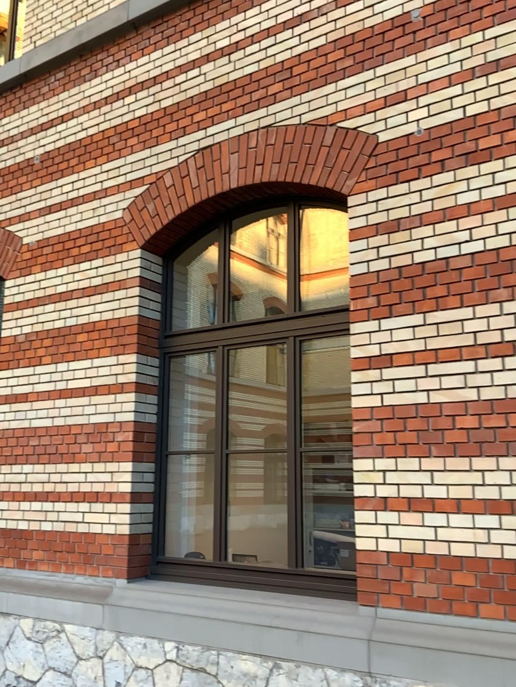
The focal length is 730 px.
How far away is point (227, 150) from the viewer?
496 centimetres

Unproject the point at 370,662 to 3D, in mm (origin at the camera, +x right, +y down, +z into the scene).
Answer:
(571, 1626, 3724)

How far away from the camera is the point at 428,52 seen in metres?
4.24

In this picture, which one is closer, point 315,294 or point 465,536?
point 465,536

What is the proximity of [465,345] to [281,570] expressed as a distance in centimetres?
190

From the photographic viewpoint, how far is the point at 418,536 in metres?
3.79

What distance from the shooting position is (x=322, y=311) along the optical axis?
4670mm

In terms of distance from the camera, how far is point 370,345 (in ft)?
13.5

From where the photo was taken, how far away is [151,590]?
4.63 metres

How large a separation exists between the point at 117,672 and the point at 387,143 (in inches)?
144

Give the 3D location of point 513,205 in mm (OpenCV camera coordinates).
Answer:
(1323, -716, 3795)

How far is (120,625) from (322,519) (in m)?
1.48

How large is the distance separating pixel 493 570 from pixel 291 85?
10.5 feet

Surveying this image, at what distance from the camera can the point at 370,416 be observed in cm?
405

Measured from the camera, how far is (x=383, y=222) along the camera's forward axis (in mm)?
4215

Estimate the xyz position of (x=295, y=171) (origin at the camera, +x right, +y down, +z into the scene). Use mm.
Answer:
(237, -1102, 4640)

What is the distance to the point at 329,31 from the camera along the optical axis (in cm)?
470

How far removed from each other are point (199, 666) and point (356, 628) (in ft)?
3.54

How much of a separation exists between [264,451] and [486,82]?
258 centimetres
